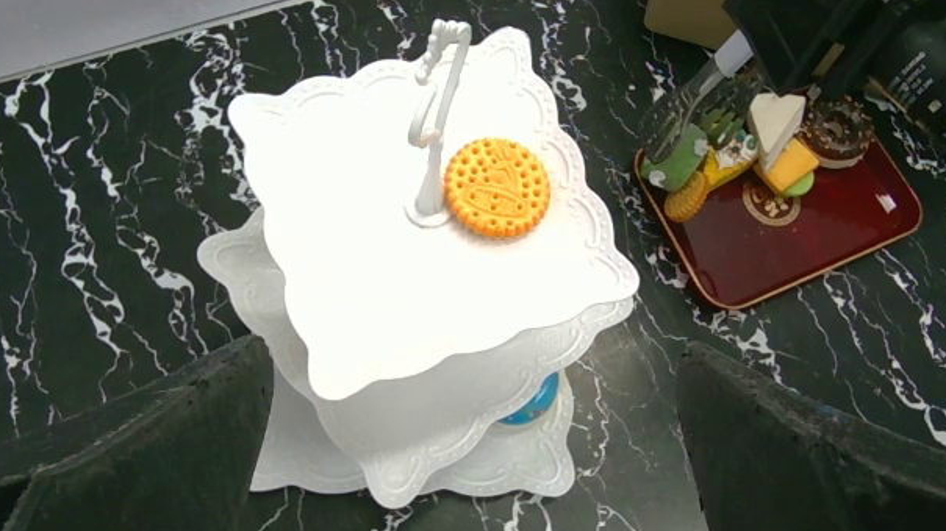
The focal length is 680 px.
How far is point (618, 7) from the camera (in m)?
0.685
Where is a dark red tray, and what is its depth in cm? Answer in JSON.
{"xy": [754, 245], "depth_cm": 60.0}
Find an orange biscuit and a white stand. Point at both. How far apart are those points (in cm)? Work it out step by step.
Orange biscuit: pixel (496, 181), depth ≈ 30.3 cm
White stand: pixel (418, 319), depth ≈ 28.2 cm
Offset in the image plane ≈ 6.8 cm
Depth offset = 30.3 - 28.2 = 2.1 cm
Total distance = √(offset in the image plane² + depth offset²) = √(6.8² + 2.1²) = 7.1 cm
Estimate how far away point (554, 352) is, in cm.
39.7
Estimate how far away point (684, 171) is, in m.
0.565
